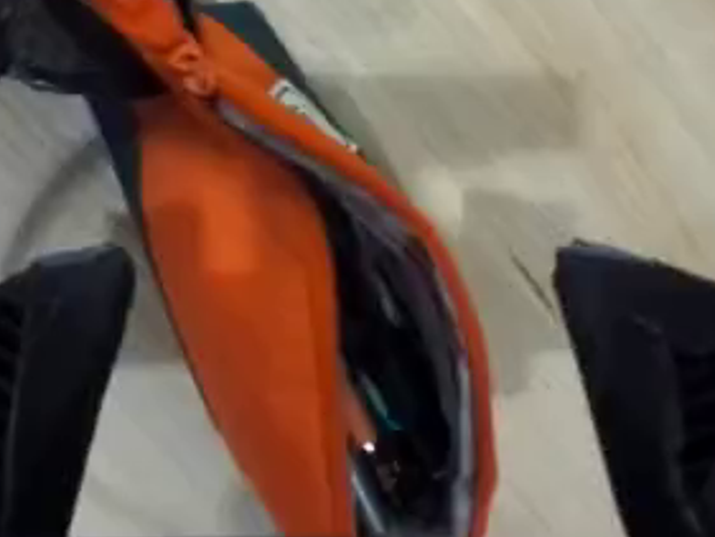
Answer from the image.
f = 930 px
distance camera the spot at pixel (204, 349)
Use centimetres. The spot at pixel (204, 349) is at a depth of 32.2 centimetres.
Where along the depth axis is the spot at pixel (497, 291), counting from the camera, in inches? The camera is separated from the spot at pixel (497, 291) by 15.4 inches.
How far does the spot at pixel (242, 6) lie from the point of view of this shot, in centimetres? The camera is separated from the spot at pixel (242, 6) by 35.4 centimetres.
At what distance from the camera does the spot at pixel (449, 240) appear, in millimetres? From where the picture was taken, the spot at pixel (449, 240) is about 386 millimetres away.
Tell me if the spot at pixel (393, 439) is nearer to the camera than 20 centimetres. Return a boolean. False
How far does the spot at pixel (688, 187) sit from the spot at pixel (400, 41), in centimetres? The spot at pixel (400, 41) and the spot at pixel (688, 187) sit about 13.7 centimetres from each other.
